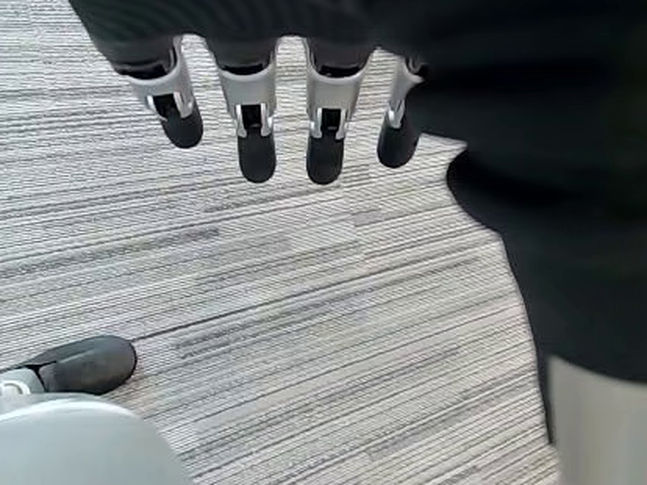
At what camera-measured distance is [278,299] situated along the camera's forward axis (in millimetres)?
592

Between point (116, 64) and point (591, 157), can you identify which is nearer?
point (591, 157)

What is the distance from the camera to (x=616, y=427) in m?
0.07

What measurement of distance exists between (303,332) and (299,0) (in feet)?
1.78

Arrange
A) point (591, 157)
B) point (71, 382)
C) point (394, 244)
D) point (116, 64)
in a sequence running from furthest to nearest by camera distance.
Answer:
point (394, 244) > point (71, 382) > point (116, 64) > point (591, 157)

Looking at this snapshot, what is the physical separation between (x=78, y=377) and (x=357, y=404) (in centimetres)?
32.4

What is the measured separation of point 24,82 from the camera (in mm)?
541

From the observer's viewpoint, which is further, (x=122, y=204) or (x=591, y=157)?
(x=122, y=204)

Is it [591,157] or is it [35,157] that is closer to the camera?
[591,157]

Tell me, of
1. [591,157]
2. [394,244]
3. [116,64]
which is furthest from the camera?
[394,244]

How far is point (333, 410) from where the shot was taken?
0.61 meters

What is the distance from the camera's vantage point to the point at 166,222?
56.6 cm

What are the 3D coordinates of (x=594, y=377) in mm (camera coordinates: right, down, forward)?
(34, 17, 64)

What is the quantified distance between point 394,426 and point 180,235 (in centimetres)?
36.2

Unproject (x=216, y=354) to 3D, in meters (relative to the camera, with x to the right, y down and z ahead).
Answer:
(-0.122, 0.127, 0.555)

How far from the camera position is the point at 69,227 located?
0.54 m

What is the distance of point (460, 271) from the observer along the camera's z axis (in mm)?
710

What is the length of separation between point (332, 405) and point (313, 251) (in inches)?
7.53

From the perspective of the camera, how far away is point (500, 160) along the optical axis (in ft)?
0.20

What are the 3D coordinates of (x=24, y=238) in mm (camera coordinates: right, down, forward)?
(-327, -4, 523)

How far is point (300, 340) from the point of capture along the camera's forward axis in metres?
0.60

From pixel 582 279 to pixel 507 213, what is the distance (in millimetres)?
11

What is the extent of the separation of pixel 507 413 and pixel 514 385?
4.1 centimetres
